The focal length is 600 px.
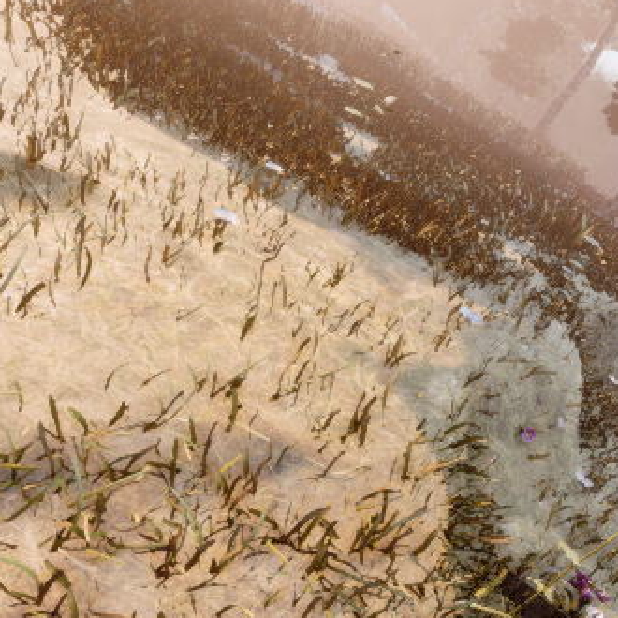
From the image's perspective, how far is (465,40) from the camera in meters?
64.5

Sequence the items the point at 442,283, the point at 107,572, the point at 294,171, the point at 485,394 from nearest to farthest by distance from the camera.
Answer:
the point at 107,572, the point at 485,394, the point at 442,283, the point at 294,171

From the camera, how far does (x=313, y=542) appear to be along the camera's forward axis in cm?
322

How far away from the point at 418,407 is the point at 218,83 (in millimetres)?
6462

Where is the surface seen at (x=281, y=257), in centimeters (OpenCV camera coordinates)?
(-21, -42, 577)

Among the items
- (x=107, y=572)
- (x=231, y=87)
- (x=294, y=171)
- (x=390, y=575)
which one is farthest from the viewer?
(x=231, y=87)

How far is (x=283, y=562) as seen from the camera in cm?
279

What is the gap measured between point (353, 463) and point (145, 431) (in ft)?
4.22

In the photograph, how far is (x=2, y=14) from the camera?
7411mm

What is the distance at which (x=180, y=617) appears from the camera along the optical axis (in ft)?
8.26

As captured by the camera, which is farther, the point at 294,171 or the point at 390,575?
the point at 294,171

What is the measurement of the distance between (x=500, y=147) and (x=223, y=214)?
2383cm

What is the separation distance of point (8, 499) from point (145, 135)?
15.8 ft

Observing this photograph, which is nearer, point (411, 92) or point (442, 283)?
point (442, 283)

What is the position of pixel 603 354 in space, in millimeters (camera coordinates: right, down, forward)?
(5789, 907, 11113)

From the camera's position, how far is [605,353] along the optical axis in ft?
36.5

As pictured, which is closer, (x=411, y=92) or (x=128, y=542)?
(x=128, y=542)

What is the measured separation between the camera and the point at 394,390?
181 inches

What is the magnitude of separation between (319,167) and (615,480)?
18.2 feet

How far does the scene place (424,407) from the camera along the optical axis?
452 cm

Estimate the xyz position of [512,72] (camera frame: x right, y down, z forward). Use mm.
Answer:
(16293, -18160, 49343)

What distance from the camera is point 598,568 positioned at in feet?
16.5

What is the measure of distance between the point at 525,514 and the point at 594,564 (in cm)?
83
